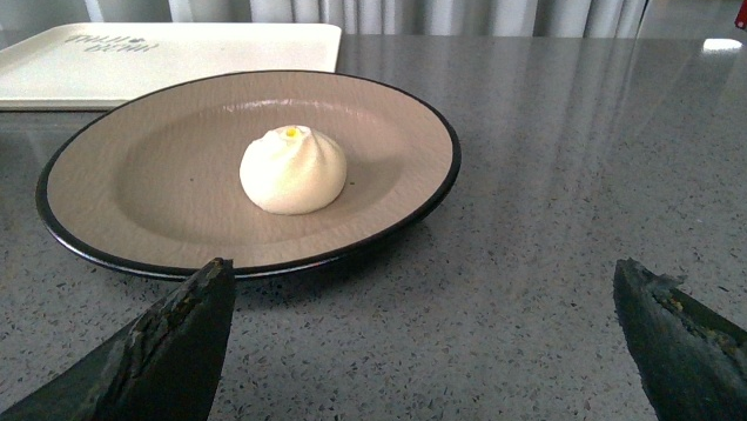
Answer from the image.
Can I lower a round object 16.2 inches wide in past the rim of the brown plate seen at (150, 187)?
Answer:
no
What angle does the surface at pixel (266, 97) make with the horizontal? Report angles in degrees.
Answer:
roughly 37 deg
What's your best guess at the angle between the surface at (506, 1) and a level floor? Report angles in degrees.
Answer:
roughly 90 deg
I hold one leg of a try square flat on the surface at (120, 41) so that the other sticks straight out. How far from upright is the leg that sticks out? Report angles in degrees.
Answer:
roughly 3 deg
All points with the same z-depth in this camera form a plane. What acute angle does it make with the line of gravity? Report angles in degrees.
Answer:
roughly 35 deg
